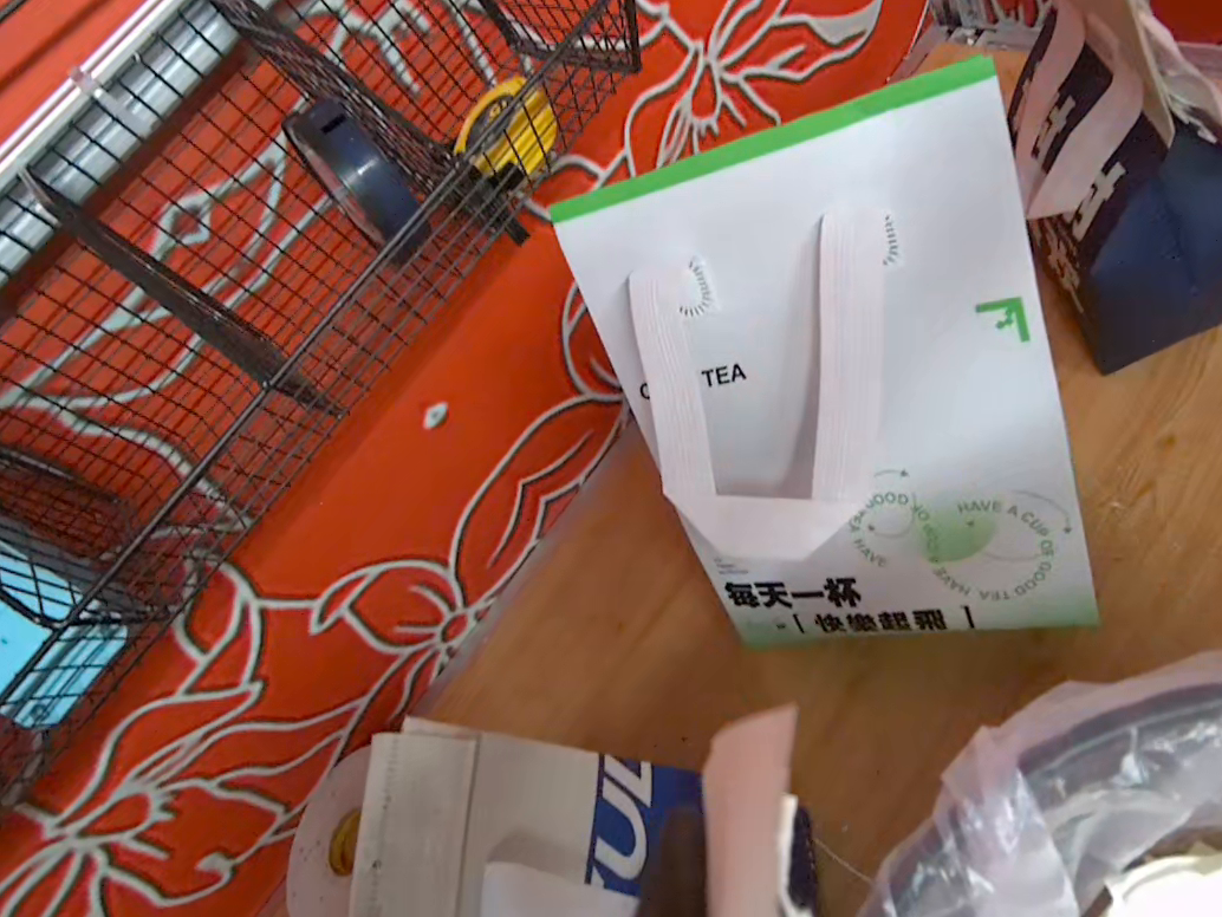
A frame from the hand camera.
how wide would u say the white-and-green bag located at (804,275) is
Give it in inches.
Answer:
6.8 inches
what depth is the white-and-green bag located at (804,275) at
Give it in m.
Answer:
0.339 metres
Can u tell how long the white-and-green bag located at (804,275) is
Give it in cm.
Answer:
24.7 centimetres
